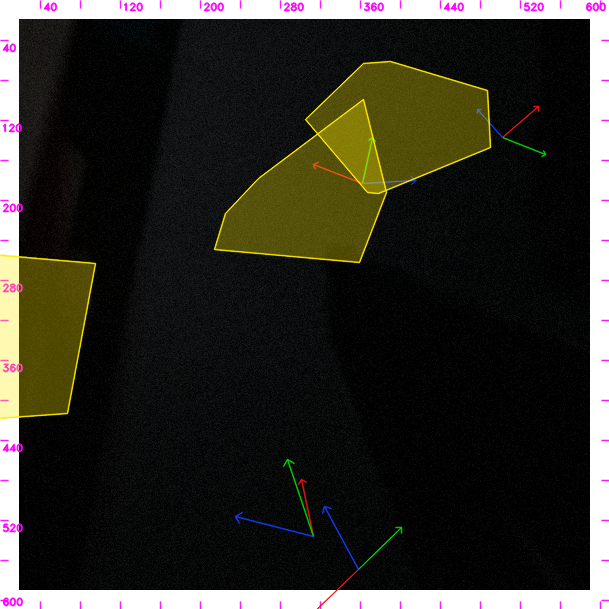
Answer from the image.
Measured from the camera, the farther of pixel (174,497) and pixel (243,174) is pixel (243,174).
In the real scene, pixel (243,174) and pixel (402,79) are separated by 84 mm, point to point.
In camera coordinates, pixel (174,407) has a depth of 283 mm.
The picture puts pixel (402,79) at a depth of 365 mm.
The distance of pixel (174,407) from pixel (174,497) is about 23 mm.
